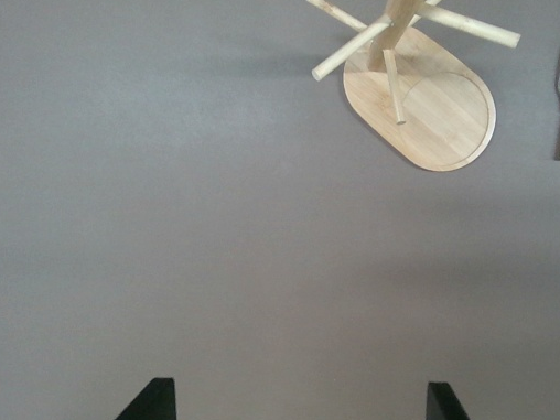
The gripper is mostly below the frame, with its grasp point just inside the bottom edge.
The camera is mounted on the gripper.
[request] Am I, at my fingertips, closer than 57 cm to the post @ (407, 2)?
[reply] Yep
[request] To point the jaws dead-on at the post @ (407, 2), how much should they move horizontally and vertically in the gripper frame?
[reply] Right by 6.4 cm, up by 21.5 cm
